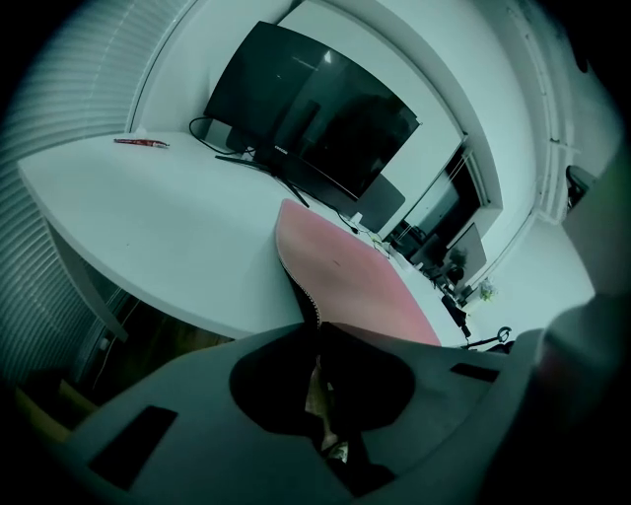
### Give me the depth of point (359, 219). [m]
It's about 0.705 m away.

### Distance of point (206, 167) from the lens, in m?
0.282 m, roughly.

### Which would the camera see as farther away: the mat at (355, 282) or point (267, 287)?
My answer is the mat at (355, 282).

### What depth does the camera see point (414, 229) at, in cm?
Depth: 122.3 cm.

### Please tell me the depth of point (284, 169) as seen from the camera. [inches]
20.9 in or so.

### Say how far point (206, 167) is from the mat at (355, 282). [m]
Estimated: 0.422 m.

